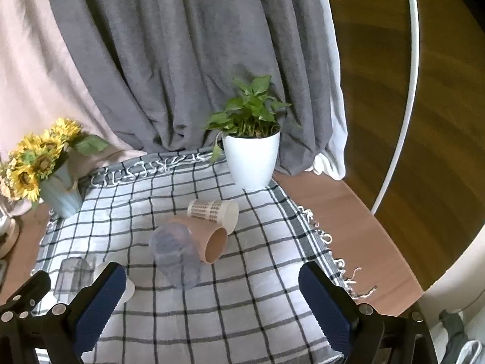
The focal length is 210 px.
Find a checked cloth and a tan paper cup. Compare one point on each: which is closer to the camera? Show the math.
Checked cloth: pixel (242, 330), depth ≈ 30.1 cm
Tan paper cup: pixel (223, 212), depth ≈ 41.4 cm
Compare the depths: 30.1 < 41.4
Closer: checked cloth
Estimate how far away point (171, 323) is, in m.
0.321
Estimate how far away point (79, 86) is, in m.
0.495
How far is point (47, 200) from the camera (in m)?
0.483
